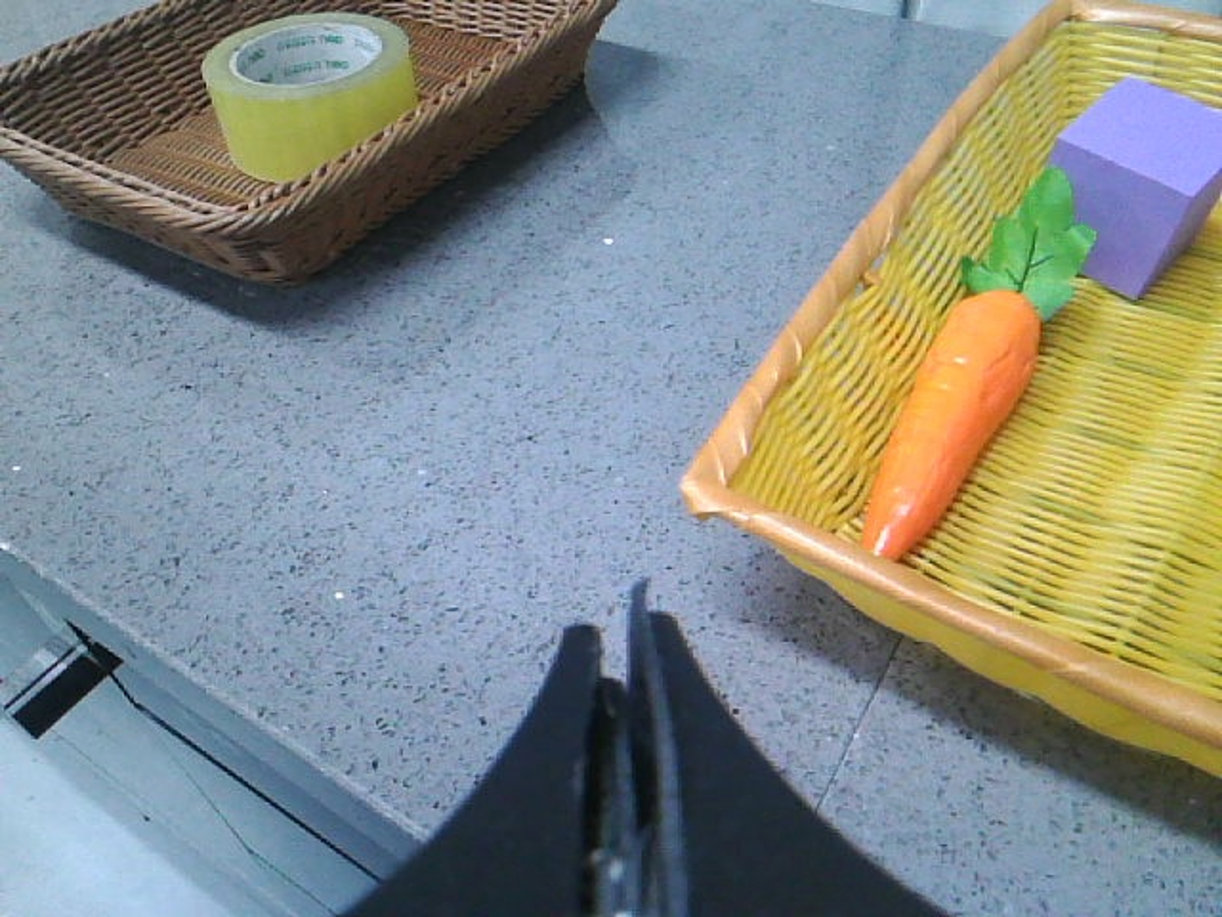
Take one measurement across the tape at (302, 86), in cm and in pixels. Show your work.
Real size ≈ 10.5 cm
Edges: (220, 120), (408, 57)
Size in pixels = √((408 - 220)² + (120 - 57)²) = 198 px
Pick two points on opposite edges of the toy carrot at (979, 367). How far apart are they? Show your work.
Real size ≈ 3.8 cm
Edges: (932, 344), (1024, 390)
Size in pixels = √((1024 - 932)² + (390 - 344)²) = 103 px
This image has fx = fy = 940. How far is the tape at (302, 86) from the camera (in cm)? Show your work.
Distance from the camera = focal length × real size / size in pixels = 940 × 10.5 / 198 = 49.8 cm
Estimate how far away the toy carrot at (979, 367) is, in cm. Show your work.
Distance from the camera = focal length × real size / size in pixels = 940 × 3.8 / 103 = 34.7 cm
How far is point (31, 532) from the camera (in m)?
0.37
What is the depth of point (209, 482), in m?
0.38
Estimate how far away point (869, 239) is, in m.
0.38
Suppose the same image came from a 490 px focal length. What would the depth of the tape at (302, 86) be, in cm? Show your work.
Distance from the camera = focal length × real size / size in pixels = 490 × 10.5 / 198 = 26.0 cm
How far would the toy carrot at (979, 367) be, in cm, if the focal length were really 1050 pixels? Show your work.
Distance from the camera = focal length × real size / size in pixels = 1050 × 3.8 / 103 = 38.7 cm
